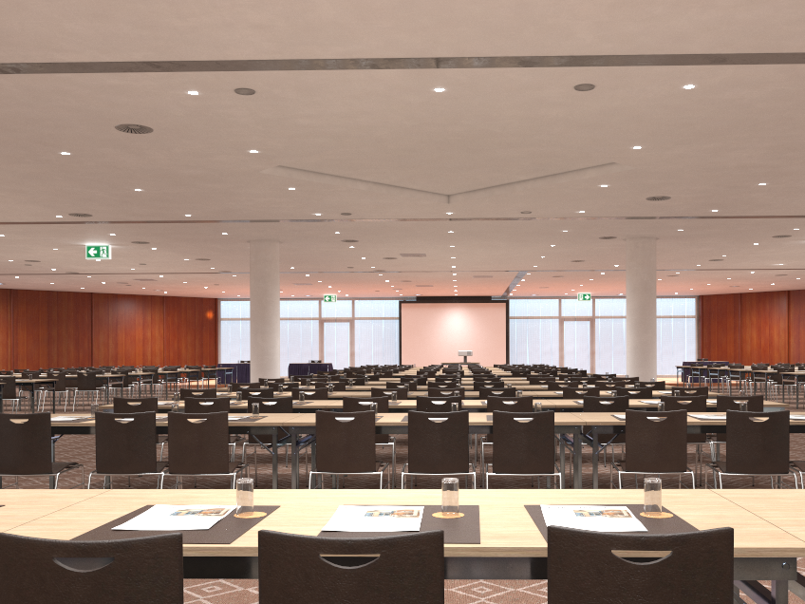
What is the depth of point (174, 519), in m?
2.655
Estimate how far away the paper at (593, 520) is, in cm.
261.5
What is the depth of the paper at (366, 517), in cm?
262.7
